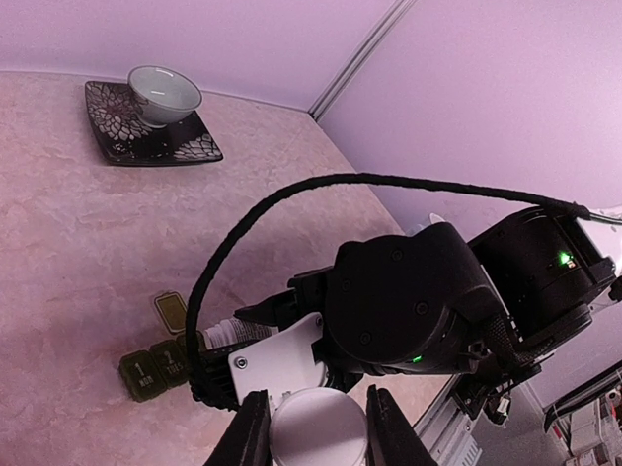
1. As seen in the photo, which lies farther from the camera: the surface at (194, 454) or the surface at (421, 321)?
the surface at (194, 454)
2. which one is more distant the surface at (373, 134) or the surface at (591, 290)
the surface at (373, 134)
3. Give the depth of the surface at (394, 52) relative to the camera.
around 32 inches
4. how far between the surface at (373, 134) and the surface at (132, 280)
around 29 inches
